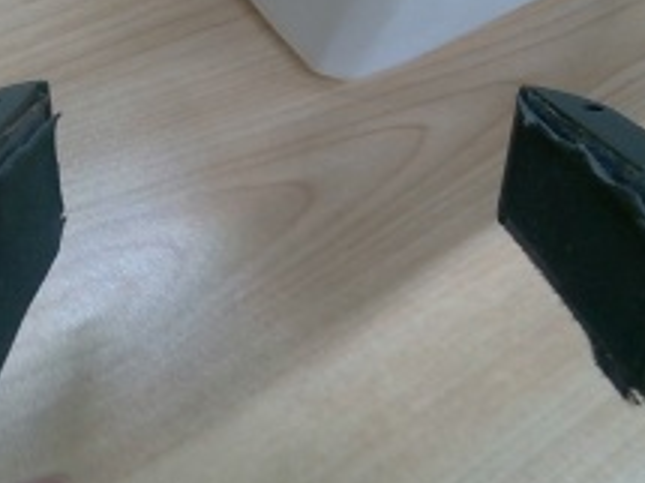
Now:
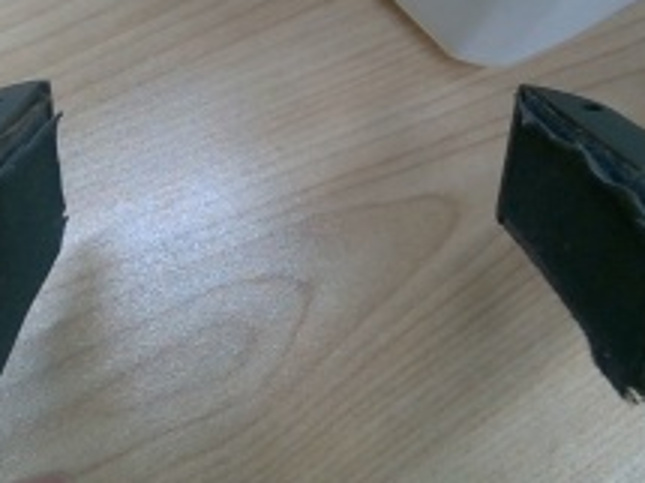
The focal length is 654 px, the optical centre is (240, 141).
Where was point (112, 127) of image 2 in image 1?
hidden
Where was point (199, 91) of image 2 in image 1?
[104, 92]
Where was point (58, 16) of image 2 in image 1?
out of view
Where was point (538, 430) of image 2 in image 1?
[365, 367]
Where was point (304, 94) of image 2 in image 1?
[192, 98]
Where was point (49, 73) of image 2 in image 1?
out of view
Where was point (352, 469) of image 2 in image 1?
[210, 394]
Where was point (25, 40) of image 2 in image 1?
out of view
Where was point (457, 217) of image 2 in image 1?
[312, 199]
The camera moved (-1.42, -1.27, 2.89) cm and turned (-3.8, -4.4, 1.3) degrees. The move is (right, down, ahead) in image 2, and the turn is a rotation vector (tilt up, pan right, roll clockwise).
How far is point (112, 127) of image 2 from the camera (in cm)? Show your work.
Match in image 1: hidden, so can't triangulate
Depth ≈ 13.8 cm
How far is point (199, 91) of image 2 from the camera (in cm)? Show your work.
Match in image 1: (104, 92)
Lens distortion: small
Without the rotation = (104, 92) rotated by (3.8, 4.4, -1.3) degrees = (153, 52)
Disparity in x = 153 - 199 = -46 px
Pixels from centre = 153 - 240 = -87 px
Depth = (focal length · move right - pixels from centre · move ahead) / disparity = (654 · (-1.42) - (-87) · 2.89) / (-46) = (-928.68 - (-251.43)) / (-46) = -677.25 / (-46) = 14.7 cm
